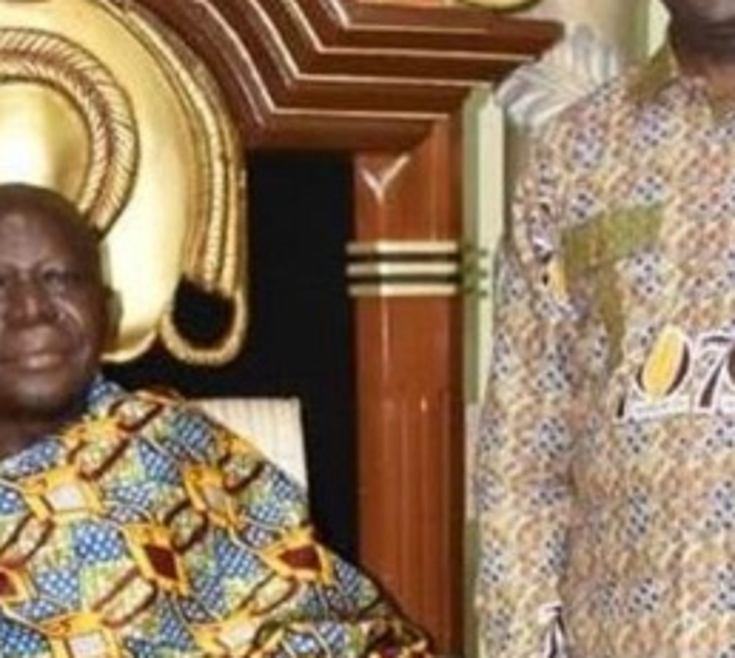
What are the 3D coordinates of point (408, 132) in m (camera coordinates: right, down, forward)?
(0.05, -0.25, 2.45)

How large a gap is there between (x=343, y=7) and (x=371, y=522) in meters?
0.65

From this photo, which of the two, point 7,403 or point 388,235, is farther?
point 388,235

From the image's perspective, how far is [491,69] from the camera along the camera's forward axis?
7.97 feet

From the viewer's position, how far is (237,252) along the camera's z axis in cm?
244

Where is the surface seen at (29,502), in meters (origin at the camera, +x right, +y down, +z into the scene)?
(-0.35, 0.18, 1.96)

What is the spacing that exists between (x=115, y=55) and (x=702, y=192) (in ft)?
2.92

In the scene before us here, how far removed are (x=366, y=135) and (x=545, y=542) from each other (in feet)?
2.41

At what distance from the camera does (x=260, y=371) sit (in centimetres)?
246

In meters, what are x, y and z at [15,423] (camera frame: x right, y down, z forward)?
(-0.38, 0.10, 2.05)

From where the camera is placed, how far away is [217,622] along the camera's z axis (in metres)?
1.97

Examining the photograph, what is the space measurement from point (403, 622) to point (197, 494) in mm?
289

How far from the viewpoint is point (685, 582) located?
177cm

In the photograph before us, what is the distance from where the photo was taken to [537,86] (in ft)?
8.24

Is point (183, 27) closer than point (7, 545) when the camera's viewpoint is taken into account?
No

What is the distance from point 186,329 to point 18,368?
46cm

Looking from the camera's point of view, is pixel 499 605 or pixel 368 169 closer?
pixel 499 605

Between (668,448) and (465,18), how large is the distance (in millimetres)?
795

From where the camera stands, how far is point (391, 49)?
7.74ft

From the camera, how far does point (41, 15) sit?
2.37 metres

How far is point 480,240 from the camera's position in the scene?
2.96m
